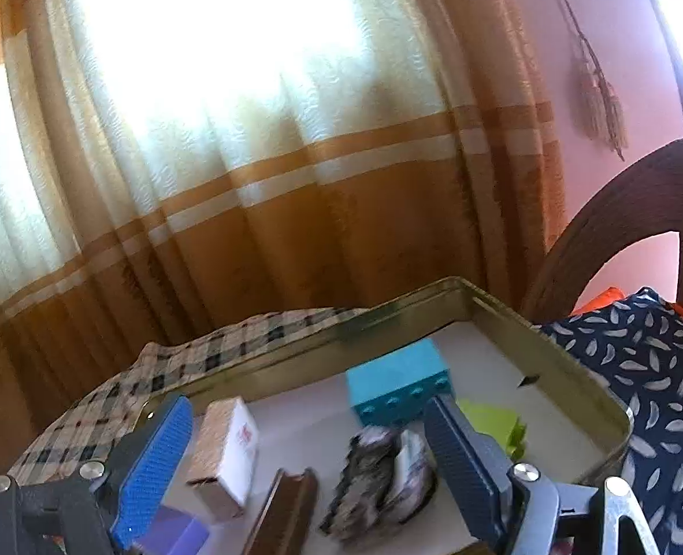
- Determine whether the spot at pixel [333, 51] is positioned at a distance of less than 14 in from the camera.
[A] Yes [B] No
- B
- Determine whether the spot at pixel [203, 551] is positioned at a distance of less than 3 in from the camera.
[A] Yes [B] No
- B
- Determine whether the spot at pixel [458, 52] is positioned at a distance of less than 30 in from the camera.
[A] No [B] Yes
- B
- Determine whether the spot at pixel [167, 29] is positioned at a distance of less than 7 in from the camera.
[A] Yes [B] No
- B
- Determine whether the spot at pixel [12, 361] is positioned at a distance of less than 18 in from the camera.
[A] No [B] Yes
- A
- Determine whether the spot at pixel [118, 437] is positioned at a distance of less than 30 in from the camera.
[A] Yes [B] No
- A
